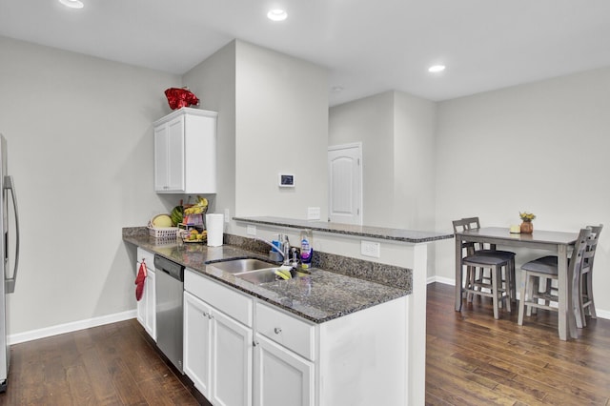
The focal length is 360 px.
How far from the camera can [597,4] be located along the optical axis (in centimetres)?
258

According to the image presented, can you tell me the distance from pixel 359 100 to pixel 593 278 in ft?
11.5

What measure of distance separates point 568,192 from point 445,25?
101 inches

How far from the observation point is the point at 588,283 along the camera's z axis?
3.73 m

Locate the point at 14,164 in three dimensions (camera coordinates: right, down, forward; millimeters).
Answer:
(-2512, -334, 3111)

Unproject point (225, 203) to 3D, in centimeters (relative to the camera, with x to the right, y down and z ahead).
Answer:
(-74, 0, 334)

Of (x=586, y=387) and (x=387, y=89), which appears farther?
(x=387, y=89)

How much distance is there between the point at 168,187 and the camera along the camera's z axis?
3502 mm

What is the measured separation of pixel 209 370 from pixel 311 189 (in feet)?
6.78

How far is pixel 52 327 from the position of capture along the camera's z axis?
330 centimetres

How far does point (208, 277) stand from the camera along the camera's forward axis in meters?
2.15

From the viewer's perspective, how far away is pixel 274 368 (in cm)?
164

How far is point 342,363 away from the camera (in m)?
1.54

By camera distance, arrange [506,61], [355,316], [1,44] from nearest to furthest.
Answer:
[355,316] → [1,44] → [506,61]

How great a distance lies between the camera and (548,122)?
4.24m

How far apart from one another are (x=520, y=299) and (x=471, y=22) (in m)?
2.65

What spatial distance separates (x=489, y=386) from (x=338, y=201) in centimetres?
335

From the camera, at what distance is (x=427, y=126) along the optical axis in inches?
204

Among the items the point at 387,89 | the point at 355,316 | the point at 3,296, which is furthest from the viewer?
the point at 387,89

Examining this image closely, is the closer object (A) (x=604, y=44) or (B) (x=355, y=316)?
(B) (x=355, y=316)

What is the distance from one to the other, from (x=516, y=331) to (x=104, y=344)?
377 centimetres

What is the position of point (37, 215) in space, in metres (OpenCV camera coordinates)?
(-2.41, 0.12, 3.24)
